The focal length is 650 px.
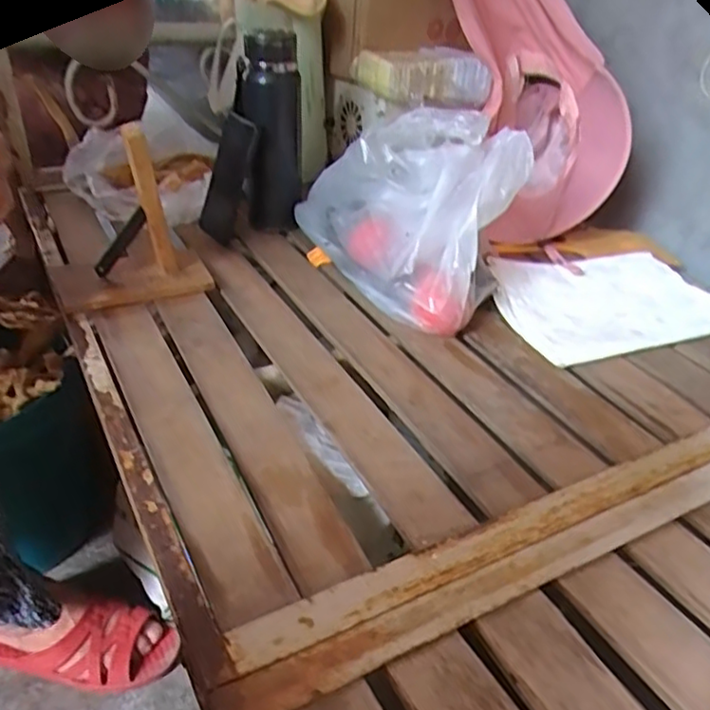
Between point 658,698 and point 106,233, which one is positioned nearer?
point 658,698

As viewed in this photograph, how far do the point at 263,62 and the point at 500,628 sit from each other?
2.640ft

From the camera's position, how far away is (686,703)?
15.96 inches

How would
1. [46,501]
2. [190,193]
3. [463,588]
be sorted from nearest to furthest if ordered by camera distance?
[463,588], [46,501], [190,193]

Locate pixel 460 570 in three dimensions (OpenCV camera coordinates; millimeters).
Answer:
(79, 161, 487)

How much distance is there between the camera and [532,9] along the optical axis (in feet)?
3.322

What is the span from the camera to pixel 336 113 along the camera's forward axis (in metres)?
1.172

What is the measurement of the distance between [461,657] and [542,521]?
0.477ft

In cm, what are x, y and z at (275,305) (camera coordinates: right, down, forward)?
(-9.6, -6.0, 79.3)

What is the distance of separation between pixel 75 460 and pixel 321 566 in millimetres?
460

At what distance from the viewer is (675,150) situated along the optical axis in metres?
1.031

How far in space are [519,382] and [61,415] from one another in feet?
1.703

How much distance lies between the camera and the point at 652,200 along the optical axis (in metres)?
1.100

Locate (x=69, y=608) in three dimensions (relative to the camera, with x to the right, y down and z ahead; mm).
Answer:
(-335, 298, 768)

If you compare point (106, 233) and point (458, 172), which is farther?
point (106, 233)

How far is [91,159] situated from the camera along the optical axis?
1134 mm

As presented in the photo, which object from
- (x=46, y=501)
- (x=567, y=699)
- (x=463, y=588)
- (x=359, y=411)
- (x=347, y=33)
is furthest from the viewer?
(x=347, y=33)

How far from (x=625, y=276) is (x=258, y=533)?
2.143 ft

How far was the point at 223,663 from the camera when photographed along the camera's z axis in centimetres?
41.3

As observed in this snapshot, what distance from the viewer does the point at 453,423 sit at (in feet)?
2.051

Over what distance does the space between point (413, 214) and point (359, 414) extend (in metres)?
0.267

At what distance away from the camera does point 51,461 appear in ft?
2.621

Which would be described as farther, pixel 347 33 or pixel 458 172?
pixel 347 33
